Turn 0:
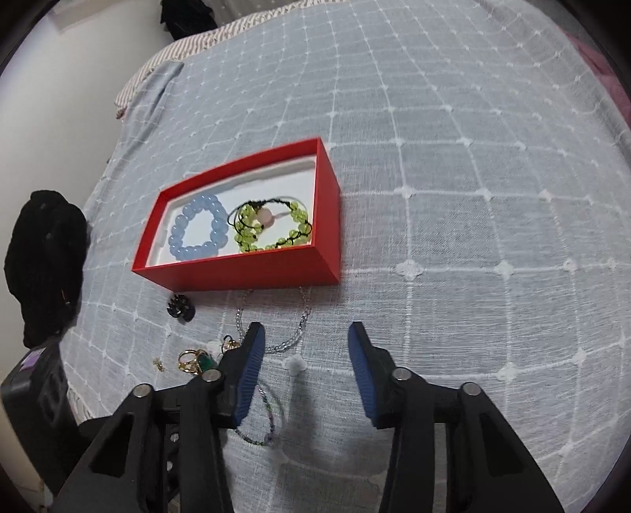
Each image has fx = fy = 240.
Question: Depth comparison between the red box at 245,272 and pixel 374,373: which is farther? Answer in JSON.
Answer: {"value": "red box at 245,272"}

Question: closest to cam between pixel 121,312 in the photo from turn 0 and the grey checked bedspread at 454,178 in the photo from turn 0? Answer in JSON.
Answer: {"value": "grey checked bedspread at 454,178 in the photo from turn 0"}

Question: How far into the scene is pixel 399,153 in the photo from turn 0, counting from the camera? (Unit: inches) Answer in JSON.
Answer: {"value_in": 8.0}

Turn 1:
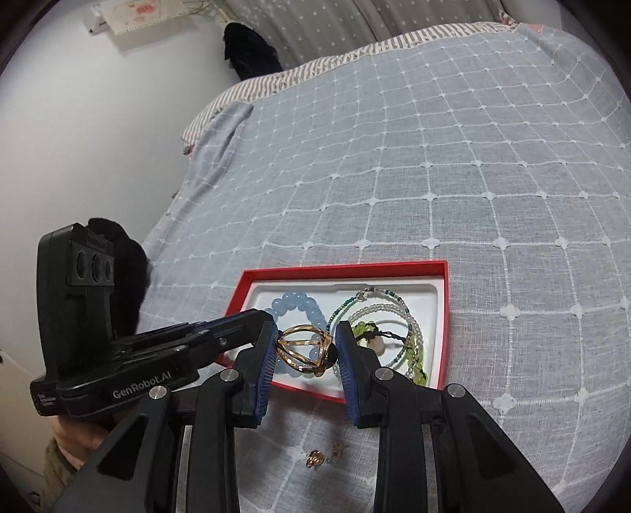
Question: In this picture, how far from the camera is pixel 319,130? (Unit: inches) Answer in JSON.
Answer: {"value_in": 22.0}

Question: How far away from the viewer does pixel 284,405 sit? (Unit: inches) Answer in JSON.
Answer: {"value_in": 7.4}

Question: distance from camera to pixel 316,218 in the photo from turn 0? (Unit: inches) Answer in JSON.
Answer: {"value_in": 5.2}

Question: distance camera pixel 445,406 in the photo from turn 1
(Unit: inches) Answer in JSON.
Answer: {"value_in": 2.4}

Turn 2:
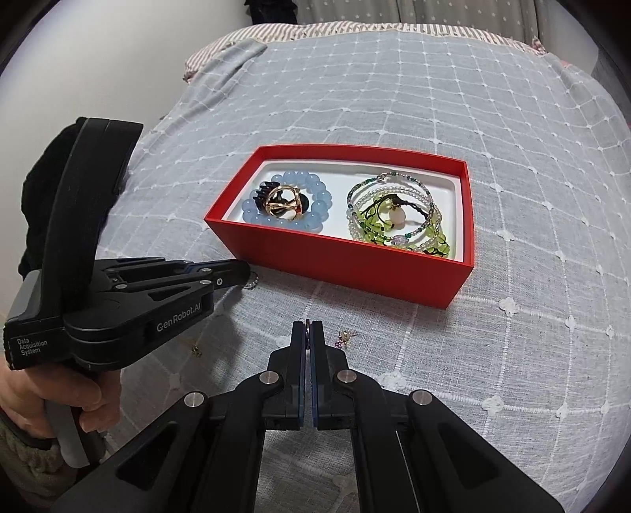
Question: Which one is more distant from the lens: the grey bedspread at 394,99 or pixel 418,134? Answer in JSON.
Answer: {"value": "grey bedspread at 394,99"}

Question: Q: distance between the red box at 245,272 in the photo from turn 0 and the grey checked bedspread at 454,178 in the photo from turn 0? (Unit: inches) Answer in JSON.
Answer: {"value_in": 7.4}

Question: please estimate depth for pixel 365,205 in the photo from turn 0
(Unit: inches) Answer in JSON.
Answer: {"value_in": 7.5}

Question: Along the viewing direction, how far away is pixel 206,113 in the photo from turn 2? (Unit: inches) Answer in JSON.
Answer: {"value_in": 21.3}

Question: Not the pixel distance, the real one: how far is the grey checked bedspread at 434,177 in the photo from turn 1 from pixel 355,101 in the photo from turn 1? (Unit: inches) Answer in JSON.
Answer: {"value_in": 16.6}

